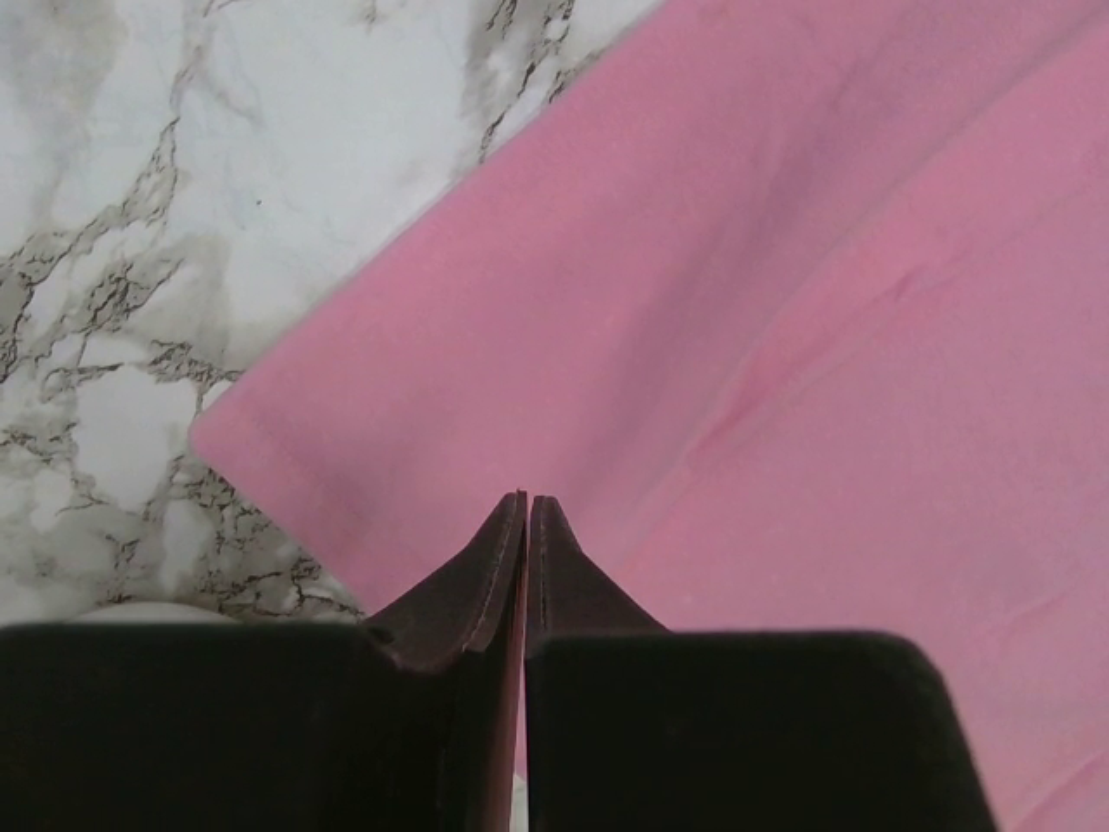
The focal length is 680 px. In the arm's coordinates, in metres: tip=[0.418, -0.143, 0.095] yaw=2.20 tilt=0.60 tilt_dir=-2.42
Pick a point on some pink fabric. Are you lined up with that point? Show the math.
Pink fabric: at (768, 307)
Going straight down, the gripper lands at: (556, 418)
Error right in the image ~ 0.065 m
Error up in the image ~ 0.037 m
Image right, in the arm's axes = (cos(yaw), sin(yaw)) = (cos(2.20), sin(2.20)) = (-0.589, 0.808)
Image up, in the arm's axes = (-sin(yaw), cos(yaw)) = (-0.808, -0.589)
Move = error right * image right + error up * image up = 0.065 * (-0.589, 0.808) + 0.037 * (-0.808, -0.589) = (-0.068, 0.031) m
Target = tip + move = (0.418, -0.143) + (-0.068, 0.031) = (0.350, -0.112) m
Length of the move = sqrt((-0.068)**2 + 0.031**2) = 0.075 m
Lined up (within 0.02 m)? 0.075 >= 0.02, so no
